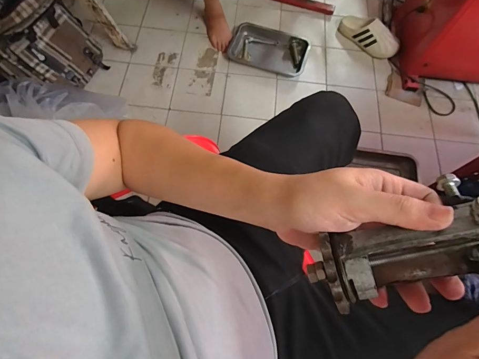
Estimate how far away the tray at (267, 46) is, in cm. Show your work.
Edge pixels: (230, 39), (305, 61)
Real size ~ 32.6 cm
Size in the image = sqrt((305 - 230)**2 + (61 - 39)**2) = 78 px
Focal length ~ 310 px
Distance from the camera = focal length * real size / size in the image = 310 * 32.6 / 78 = 129.6 cm
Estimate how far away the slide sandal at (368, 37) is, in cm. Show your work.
Edge pixels: (343, 17), (394, 55)
Real size ~ 26.4 cm
Size in the image = sqrt((394 - 343)**2 + (55 - 17)**2) = 64 px
Distance from the camera = focal length * real size / size in the image = 310 * 26.4 / 64 = 127.9 cm
